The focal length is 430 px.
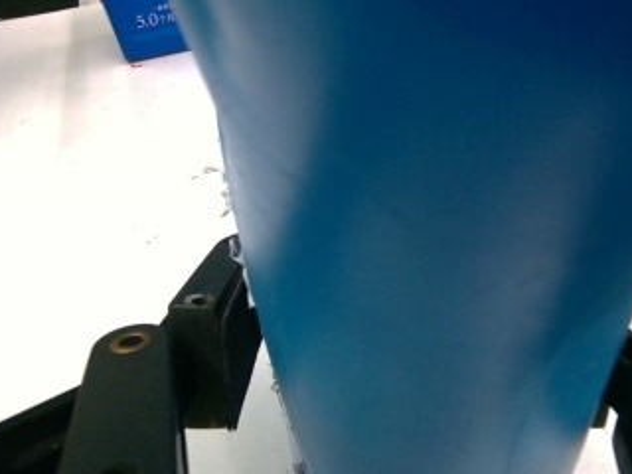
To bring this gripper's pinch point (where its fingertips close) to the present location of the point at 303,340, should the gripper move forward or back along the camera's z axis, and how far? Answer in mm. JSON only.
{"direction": "back", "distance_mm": 47}

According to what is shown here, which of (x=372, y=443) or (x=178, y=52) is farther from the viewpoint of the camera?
(x=178, y=52)

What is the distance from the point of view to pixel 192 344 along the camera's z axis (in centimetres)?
7.5

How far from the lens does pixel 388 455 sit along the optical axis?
7.1cm

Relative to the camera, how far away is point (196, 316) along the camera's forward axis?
7.5 centimetres

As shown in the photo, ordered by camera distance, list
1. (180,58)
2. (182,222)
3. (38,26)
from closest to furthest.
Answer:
(182,222) < (180,58) < (38,26)

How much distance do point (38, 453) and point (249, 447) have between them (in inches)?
3.39

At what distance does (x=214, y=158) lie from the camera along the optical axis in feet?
0.861

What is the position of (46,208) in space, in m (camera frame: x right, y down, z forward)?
(-0.146, -0.016, 0.241)

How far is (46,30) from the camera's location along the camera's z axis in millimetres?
465

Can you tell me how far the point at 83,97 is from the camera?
1.106 feet

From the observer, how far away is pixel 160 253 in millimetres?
208

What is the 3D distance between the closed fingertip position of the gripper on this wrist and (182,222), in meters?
0.140

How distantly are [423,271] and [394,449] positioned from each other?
1.42 inches

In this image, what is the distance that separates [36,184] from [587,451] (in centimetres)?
29.3

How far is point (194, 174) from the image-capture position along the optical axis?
0.829 feet

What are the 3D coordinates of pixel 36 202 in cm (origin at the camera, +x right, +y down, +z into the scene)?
(-15.4, -1.9, 24.6)

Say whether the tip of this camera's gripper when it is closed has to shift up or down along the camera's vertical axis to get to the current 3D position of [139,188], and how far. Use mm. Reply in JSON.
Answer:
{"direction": "up", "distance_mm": 34}

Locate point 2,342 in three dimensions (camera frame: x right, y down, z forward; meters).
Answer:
(-0.126, 0.043, 0.179)

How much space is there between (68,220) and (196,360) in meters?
0.193

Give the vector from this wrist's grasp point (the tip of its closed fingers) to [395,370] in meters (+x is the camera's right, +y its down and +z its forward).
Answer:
(-0.004, 0.013, -0.050)

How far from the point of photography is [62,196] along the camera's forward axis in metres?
0.247

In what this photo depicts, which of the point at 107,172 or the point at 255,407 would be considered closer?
the point at 255,407

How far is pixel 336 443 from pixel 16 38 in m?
0.540

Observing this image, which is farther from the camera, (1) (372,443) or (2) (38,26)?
(2) (38,26)

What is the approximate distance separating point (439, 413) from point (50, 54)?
481mm

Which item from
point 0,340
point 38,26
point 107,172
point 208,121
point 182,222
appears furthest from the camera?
point 38,26
